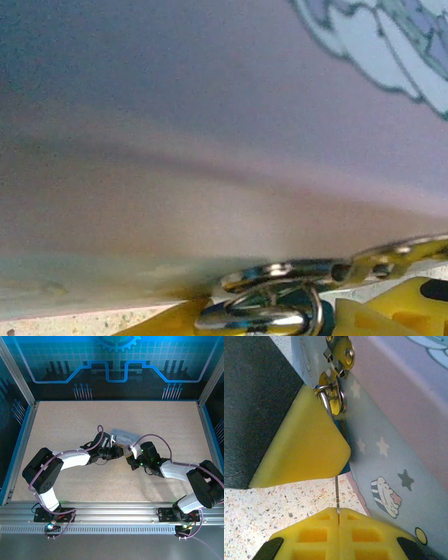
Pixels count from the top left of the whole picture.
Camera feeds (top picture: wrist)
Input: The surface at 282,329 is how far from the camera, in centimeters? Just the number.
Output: 6.7
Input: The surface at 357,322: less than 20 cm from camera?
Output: yes
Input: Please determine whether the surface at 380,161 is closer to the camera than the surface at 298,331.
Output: yes
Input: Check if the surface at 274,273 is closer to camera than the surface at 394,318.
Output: yes
